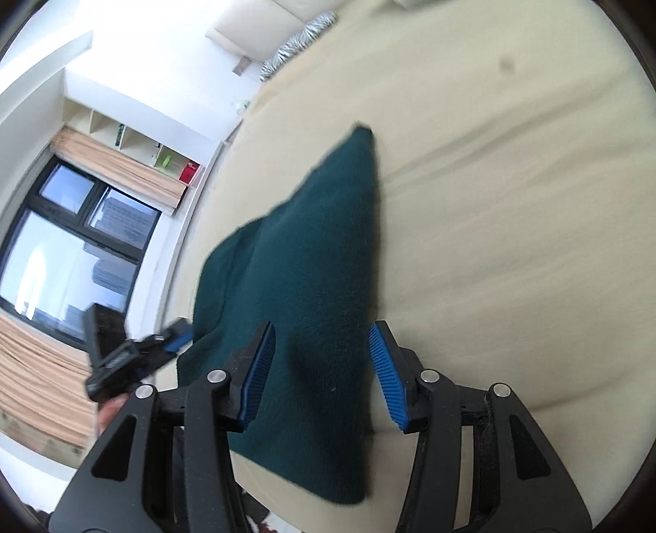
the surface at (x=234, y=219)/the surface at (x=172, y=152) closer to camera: surface at (x=234, y=219)
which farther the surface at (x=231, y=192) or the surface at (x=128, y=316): surface at (x=128, y=316)
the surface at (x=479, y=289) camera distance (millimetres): 137
